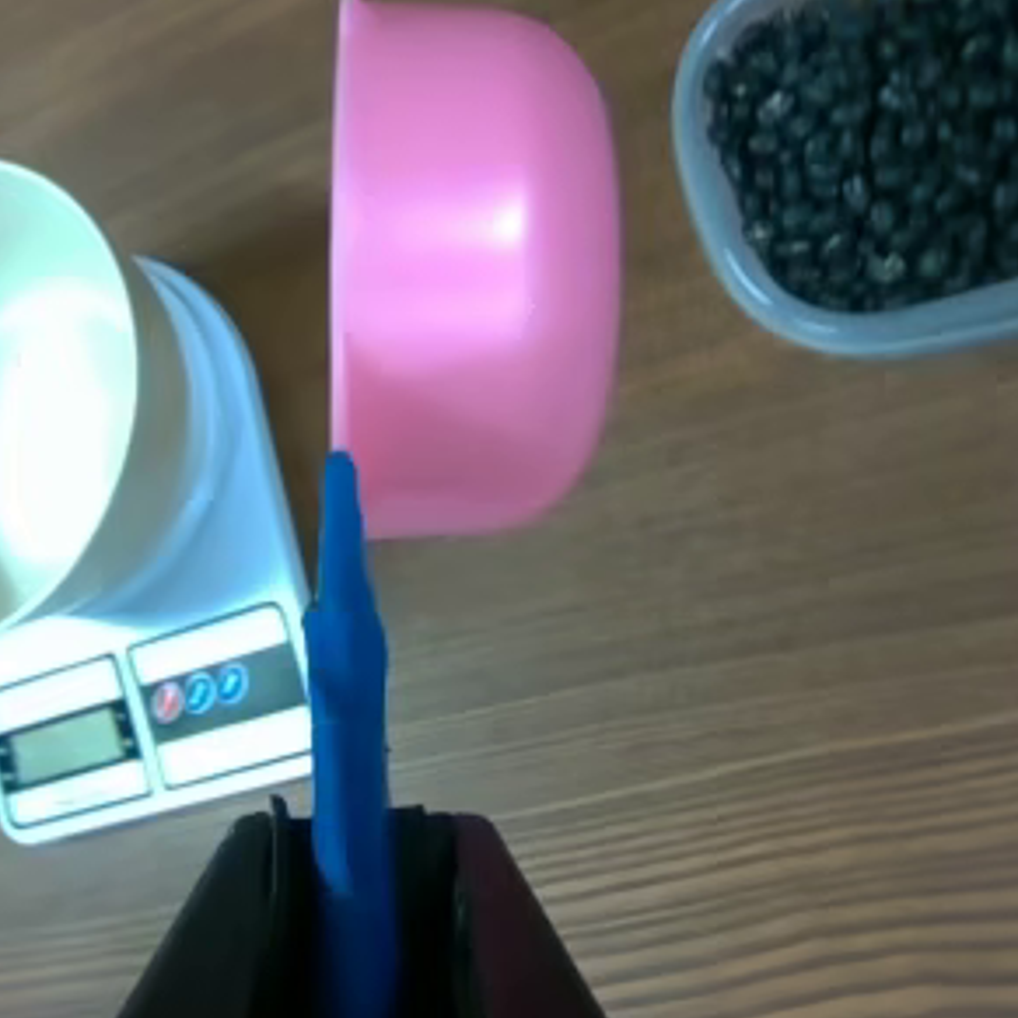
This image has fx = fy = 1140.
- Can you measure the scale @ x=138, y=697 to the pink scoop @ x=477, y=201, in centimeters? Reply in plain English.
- Just about 33.8 cm.
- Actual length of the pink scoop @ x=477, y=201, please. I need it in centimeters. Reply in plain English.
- I'd say 6.2 cm.
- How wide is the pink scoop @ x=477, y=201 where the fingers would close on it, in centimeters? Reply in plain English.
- The pink scoop @ x=477, y=201: about 3.3 cm.
